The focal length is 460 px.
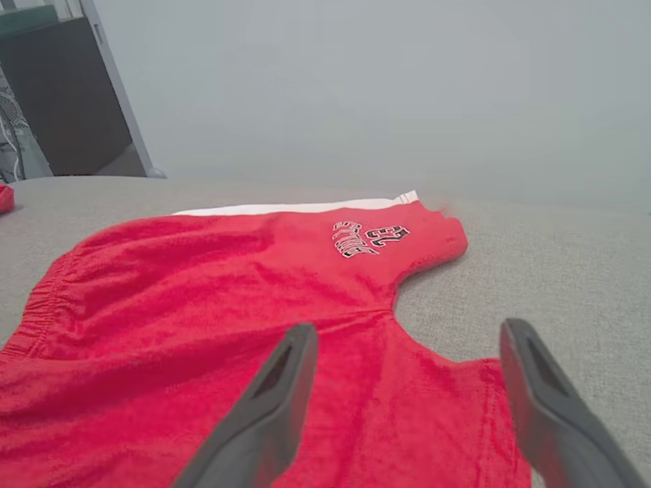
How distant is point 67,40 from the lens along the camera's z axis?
1667 millimetres

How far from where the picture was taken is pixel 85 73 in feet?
5.755

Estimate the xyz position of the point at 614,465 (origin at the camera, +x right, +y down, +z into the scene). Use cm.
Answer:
(4.3, 3.3, 5.9)

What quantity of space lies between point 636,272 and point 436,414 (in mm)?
206

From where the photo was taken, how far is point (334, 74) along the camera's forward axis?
2.457 ft

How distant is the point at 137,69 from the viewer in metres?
0.894

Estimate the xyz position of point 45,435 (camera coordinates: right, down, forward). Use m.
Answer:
(-0.136, 0.095, 0.236)

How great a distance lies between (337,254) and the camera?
1.146ft

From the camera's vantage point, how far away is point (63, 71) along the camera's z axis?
1.637 m

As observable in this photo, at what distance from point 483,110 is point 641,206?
287 mm

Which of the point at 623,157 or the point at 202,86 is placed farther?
the point at 202,86

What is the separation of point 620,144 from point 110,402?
69.0cm

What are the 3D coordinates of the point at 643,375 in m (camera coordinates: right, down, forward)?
(0.174, 0.072, 0.220)

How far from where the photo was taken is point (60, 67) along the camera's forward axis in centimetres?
163.1

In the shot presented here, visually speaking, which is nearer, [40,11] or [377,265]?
[377,265]

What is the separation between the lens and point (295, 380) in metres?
0.087

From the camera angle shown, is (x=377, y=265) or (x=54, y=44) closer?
(x=377, y=265)

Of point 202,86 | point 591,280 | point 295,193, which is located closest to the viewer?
point 591,280

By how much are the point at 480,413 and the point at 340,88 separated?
0.636 m

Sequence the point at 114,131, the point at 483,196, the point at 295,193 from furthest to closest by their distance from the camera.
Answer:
the point at 114,131 > the point at 483,196 > the point at 295,193

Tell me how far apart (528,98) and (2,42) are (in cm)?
141.1

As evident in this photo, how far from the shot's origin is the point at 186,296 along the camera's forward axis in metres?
0.319

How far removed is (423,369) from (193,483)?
195 millimetres
